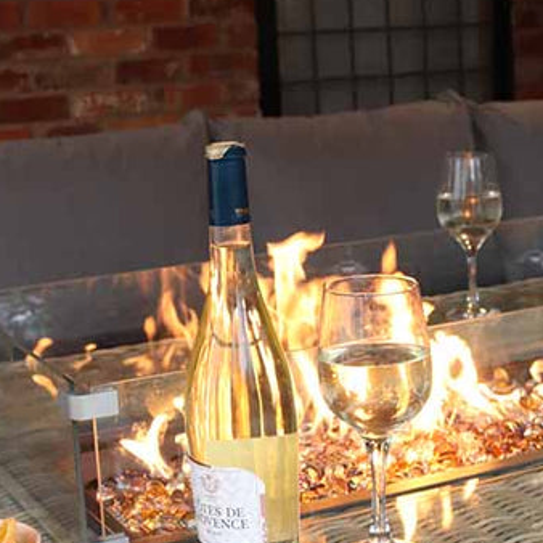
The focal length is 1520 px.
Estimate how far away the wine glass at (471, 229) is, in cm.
199.0
